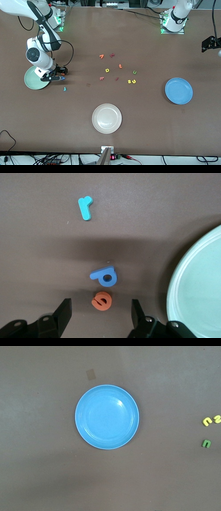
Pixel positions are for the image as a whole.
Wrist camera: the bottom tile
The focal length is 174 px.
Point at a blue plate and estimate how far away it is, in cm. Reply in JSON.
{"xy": [107, 416], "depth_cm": 54.8}
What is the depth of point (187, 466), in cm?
59.2
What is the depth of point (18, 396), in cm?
54.1
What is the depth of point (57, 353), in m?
0.511
